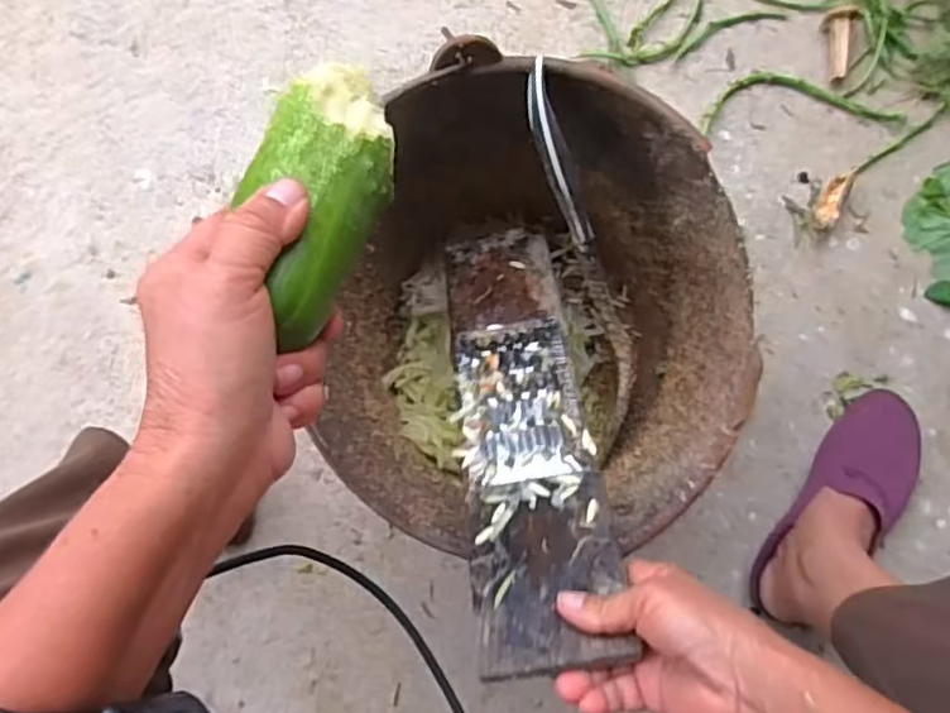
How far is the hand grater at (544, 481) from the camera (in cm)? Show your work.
Edge pixels: (512, 228), (561, 672)
Physical size ≈ 29.7 cm
Size in the image = √((561 - 512)² + (672 - 228)²) = 447 px
Focal length ≈ 750 px
Distance from the camera = focal length · physical size / size in the image = 750 · 29.7 / 447 = 49.8 cm
